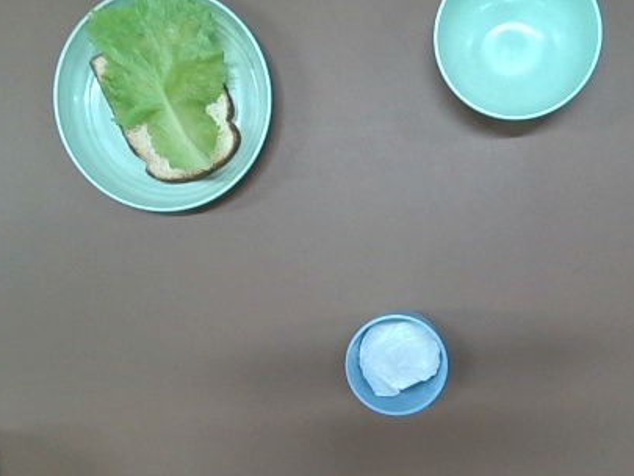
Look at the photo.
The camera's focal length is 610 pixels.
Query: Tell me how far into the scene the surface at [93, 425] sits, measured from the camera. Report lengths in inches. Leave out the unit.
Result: 24.2
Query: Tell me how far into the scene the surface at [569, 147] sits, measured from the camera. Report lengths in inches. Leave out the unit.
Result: 20.7
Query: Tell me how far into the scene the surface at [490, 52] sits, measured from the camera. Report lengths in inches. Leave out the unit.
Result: 20.7
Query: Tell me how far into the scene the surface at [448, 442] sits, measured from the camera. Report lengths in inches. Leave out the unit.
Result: 21.8
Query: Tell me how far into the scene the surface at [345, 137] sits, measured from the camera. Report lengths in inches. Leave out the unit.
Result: 22.2
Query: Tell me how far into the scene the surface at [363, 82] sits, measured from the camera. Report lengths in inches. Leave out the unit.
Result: 22.0
